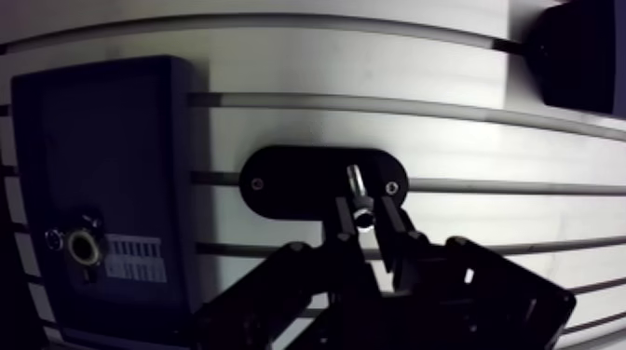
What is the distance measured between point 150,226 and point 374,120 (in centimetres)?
16.4

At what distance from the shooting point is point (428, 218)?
9.16 inches

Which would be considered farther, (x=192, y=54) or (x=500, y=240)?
(x=500, y=240)

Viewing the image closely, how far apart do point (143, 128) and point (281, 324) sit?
15.6 cm

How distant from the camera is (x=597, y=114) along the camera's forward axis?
16.0 centimetres

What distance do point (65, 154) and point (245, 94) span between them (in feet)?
0.45

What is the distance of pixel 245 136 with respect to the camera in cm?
22.0

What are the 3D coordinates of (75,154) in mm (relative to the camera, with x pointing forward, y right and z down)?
(214, -156, -17)

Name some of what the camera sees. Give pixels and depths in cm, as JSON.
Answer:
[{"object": "black oval holder", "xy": [293, 183], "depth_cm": 21.5}, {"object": "dark rectangular block", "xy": [107, 158], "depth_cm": 21.6}]

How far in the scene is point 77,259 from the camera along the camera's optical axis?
222 mm

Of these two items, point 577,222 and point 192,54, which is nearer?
point 192,54

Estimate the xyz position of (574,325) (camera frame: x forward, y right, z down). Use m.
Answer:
(0.264, 0.283, 0.151)

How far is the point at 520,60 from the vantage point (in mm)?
206

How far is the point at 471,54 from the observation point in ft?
0.68

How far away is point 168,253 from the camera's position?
0.760ft

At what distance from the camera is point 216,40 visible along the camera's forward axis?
204mm

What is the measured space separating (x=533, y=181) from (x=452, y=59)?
112mm
